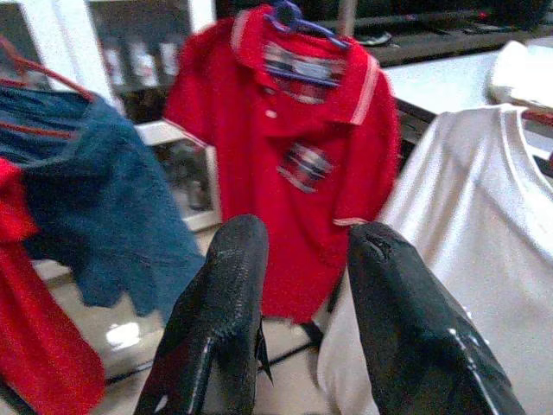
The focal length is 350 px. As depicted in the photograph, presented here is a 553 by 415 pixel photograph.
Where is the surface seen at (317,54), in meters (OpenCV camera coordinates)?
(0.055, -0.224, 0.517)

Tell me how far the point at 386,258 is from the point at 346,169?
0.52 metres

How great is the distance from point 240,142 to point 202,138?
0.07 metres

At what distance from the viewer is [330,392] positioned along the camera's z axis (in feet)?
2.74

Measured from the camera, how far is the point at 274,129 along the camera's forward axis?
0.57m

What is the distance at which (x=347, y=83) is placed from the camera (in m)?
0.51

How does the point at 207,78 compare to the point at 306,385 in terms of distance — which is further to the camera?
the point at 306,385

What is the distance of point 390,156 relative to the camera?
537 mm

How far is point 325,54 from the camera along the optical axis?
51.5cm

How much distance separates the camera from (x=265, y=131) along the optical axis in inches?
22.79

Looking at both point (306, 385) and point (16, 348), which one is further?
point (306, 385)

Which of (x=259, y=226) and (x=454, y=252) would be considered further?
(x=454, y=252)

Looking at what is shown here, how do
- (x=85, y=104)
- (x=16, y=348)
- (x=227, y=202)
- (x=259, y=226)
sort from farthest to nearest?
(x=227, y=202) > (x=16, y=348) > (x=85, y=104) > (x=259, y=226)

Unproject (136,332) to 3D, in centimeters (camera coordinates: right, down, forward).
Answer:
(-40.0, 34.9, 98.7)

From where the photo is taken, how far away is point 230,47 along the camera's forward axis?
0.53m

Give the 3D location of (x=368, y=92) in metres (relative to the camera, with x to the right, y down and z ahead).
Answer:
(0.127, -0.166, 0.505)

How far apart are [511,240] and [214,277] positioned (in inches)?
16.77

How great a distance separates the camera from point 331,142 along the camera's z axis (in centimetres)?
56.6

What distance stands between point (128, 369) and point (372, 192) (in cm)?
77.3

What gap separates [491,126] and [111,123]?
1.346ft

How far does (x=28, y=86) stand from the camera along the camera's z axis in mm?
396

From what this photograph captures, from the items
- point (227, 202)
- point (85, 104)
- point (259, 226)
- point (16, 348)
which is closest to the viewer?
point (259, 226)

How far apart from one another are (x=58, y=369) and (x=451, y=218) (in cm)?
60.9
